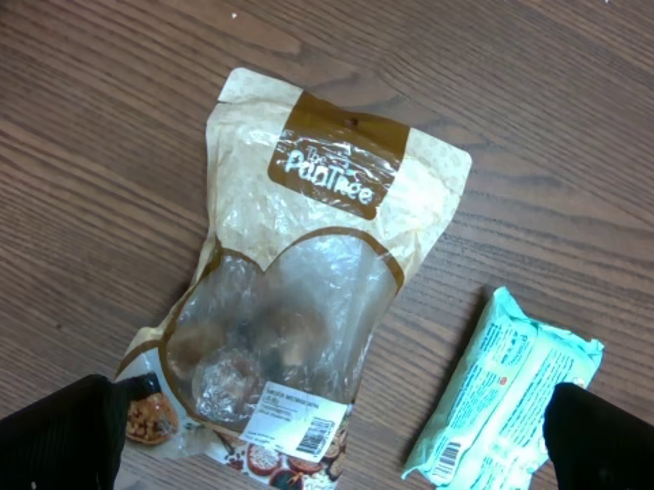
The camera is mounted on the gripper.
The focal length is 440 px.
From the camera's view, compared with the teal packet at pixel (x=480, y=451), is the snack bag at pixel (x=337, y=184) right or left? left
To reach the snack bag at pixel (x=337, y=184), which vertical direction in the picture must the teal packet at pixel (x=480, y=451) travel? up
